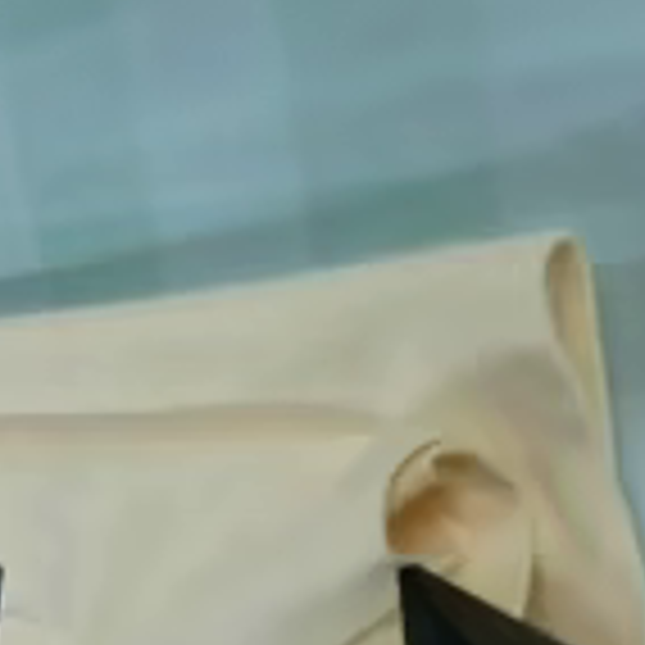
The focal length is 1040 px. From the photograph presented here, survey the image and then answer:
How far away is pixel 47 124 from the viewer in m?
0.244

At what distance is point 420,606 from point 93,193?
0.402 ft

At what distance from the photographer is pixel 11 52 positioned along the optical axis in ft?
0.798

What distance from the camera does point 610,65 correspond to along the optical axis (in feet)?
0.569

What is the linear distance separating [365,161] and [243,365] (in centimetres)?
4.9

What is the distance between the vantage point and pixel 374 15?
193 mm

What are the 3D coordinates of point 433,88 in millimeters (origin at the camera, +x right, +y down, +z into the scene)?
(19, -41, 190)

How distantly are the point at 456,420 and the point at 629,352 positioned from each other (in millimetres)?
34

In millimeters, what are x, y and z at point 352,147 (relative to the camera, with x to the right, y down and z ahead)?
(5, -33, 202)

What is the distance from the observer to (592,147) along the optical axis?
178 mm

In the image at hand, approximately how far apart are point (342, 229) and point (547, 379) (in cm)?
4.9

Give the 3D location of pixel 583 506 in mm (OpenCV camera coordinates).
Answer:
(47, 33, 194)

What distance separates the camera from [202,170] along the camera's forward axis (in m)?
0.223

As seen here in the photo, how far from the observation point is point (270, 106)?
0.689 feet

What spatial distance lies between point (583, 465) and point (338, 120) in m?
0.078

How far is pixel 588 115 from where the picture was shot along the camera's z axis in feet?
0.581

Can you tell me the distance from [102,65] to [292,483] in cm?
10.1

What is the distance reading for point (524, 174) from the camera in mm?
186
